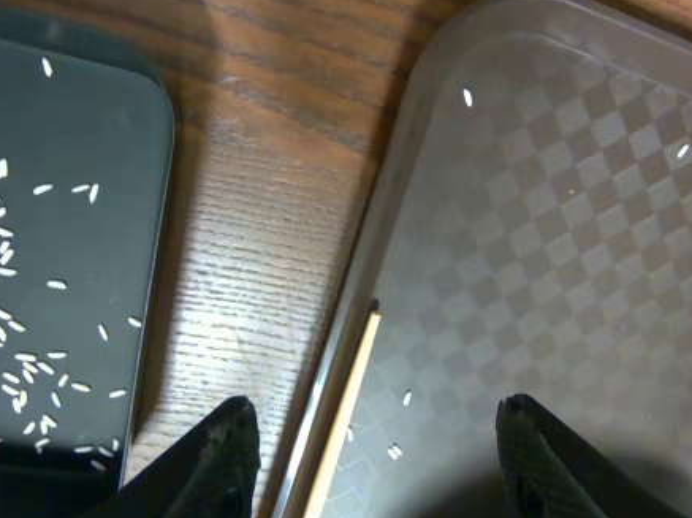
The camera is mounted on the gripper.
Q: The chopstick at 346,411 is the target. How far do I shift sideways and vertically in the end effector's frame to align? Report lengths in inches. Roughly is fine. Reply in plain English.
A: Go 1 inch to the left and 4 inches down.
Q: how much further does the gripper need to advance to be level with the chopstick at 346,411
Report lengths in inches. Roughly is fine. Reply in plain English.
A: About 4 inches along the axis.
